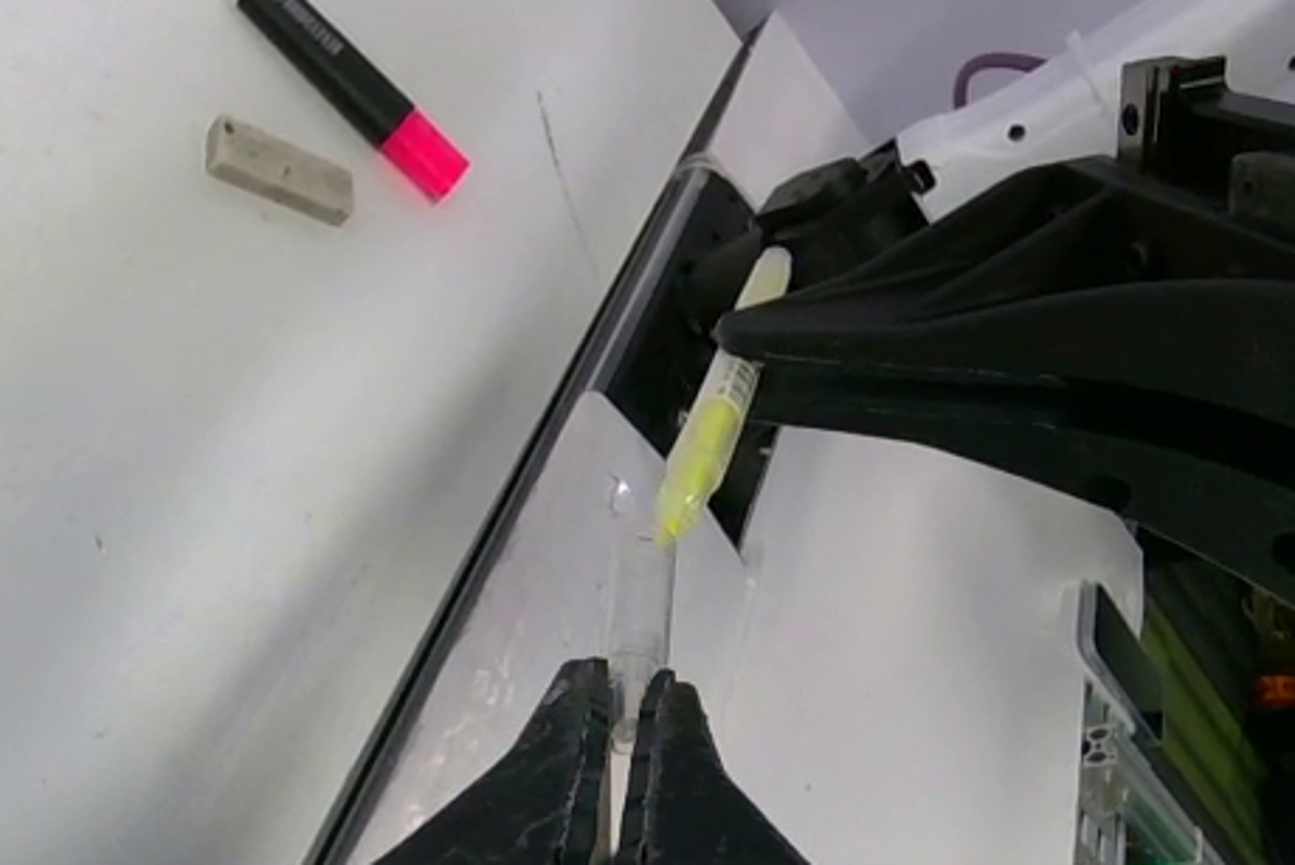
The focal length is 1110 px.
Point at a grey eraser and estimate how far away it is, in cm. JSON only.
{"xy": [246, 156], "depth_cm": 40.1}
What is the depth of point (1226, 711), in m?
3.90
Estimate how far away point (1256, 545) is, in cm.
17.6
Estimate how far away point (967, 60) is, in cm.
73.8
